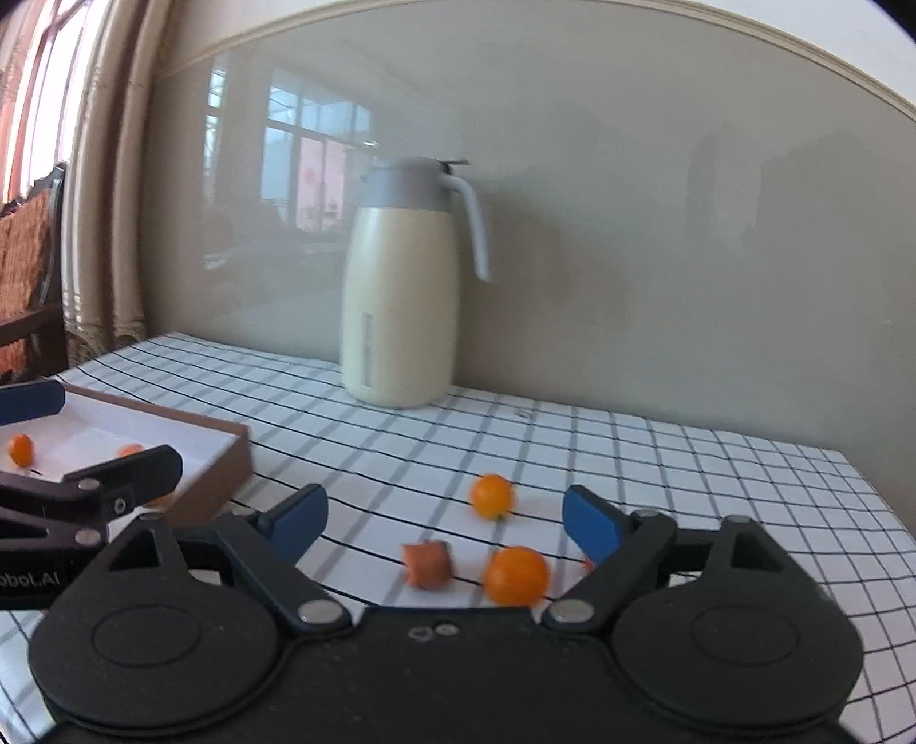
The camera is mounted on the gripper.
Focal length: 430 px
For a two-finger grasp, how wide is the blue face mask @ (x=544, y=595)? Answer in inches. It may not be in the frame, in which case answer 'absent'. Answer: absent
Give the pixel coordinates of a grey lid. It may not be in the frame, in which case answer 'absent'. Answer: (x=406, y=187)
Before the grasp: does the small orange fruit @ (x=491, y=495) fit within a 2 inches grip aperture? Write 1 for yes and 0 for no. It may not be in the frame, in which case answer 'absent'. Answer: 1
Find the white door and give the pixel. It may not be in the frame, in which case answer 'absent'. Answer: absent
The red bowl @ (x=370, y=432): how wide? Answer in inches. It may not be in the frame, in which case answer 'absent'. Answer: absent
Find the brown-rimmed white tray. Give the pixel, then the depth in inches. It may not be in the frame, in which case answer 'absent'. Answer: (x=226, y=461), 11.1 inches
